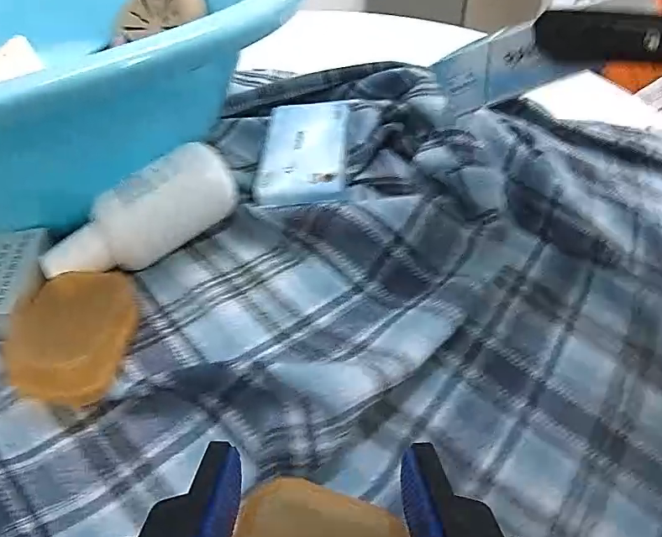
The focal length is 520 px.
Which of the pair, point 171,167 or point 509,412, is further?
point 171,167

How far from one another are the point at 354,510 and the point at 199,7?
1.065ft

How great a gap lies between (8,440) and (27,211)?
10.2 cm

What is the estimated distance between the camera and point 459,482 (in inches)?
6.42

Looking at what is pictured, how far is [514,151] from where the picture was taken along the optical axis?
0.265 m

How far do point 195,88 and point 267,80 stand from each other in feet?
0.548

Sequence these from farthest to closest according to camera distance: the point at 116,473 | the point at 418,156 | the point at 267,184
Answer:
the point at 418,156, the point at 267,184, the point at 116,473

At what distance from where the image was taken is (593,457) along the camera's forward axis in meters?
0.170

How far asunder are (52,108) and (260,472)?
0.440 ft

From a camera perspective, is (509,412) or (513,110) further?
(513,110)

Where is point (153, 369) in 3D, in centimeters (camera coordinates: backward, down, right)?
(-19.0, 3.8, -6.9)

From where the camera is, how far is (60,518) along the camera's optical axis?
0.139 metres

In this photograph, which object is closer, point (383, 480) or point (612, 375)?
point (383, 480)

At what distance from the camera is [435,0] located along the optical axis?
5.537ft

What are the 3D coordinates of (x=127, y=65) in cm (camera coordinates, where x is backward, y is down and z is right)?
(-14.8, -6.7, -6.4)

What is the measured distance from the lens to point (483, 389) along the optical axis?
0.631 feet

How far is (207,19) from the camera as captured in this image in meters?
0.171

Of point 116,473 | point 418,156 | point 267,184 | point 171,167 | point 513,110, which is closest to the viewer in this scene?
point 116,473

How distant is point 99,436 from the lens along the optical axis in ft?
0.542

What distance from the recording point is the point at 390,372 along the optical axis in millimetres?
170

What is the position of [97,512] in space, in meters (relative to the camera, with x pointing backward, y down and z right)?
(-0.144, 0.079, -0.077)

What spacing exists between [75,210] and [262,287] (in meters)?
0.096

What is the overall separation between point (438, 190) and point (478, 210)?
0.029 m
